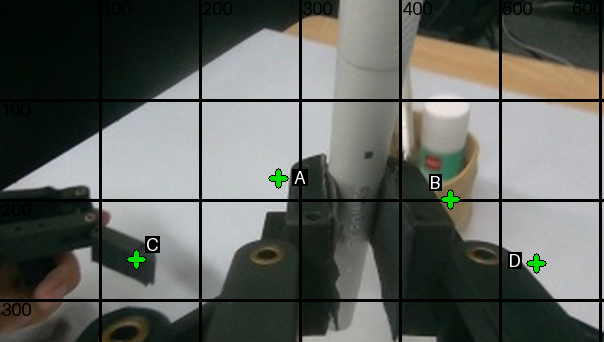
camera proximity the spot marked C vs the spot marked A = spot marked C
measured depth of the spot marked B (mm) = 237
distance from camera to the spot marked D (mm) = 263
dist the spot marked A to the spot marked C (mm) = 167
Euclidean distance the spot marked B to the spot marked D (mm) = 84
